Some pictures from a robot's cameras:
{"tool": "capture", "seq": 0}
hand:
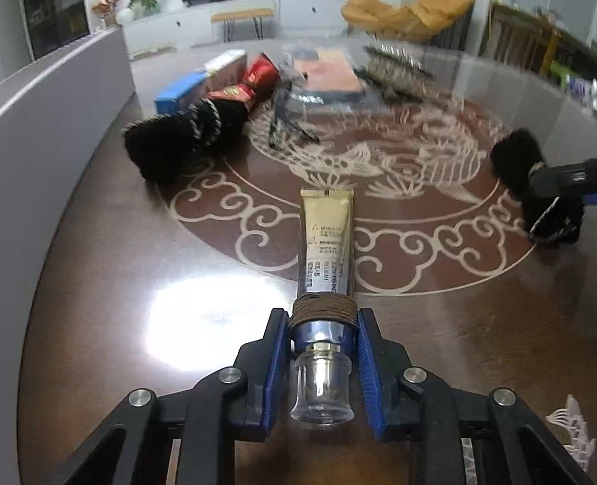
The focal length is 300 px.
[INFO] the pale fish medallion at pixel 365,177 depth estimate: 21.2 cm
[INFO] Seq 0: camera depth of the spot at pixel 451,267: 16.2 cm
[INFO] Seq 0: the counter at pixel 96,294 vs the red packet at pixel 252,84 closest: The counter
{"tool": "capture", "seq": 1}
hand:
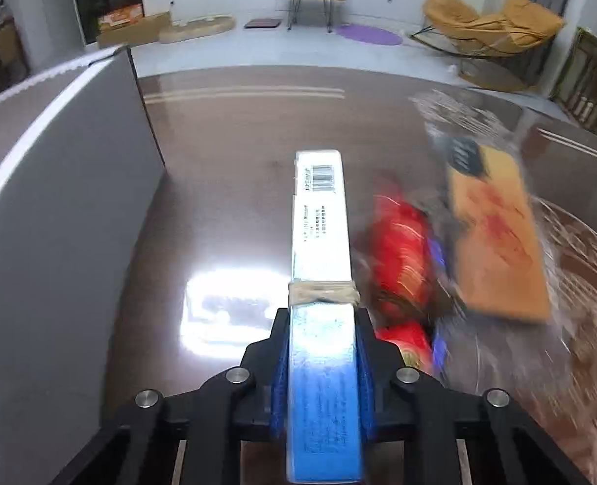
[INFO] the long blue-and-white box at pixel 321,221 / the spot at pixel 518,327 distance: 12.5 cm
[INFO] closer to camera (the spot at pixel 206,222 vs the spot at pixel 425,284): The spot at pixel 425,284
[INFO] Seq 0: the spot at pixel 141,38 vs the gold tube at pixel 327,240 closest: The gold tube at pixel 327,240
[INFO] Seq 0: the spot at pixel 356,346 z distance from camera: 11.2 cm
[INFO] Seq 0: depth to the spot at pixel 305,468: 9.9 cm
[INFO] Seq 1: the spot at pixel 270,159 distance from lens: 21.0 cm
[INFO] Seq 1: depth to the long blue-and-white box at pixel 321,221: 12.1 cm
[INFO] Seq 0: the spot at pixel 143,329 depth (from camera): 13.3 cm
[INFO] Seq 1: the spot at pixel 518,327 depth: 13.0 cm
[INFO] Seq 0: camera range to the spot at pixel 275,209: 19.0 cm
